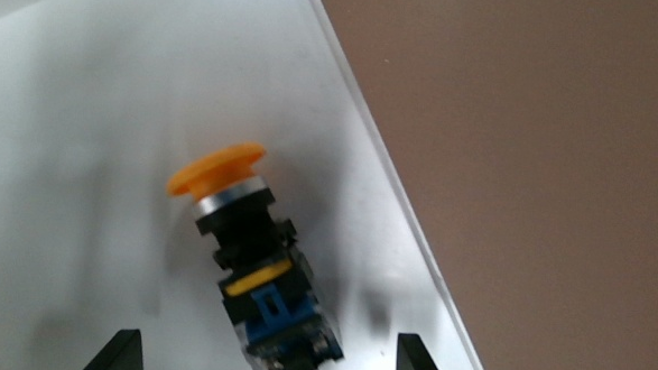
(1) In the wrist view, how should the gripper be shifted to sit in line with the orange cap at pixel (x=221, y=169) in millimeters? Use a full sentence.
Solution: Pointing the fingers straight at the orange cap at pixel (x=221, y=169) calls for a shift of 17mm left and 66mm up.
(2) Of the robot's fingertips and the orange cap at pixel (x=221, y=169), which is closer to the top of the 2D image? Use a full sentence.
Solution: The orange cap at pixel (x=221, y=169) is closer to the top edge than the robot's fingertips.
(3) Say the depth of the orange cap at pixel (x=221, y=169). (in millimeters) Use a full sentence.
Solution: The picture puts the orange cap at pixel (x=221, y=169) at a depth of 152mm.
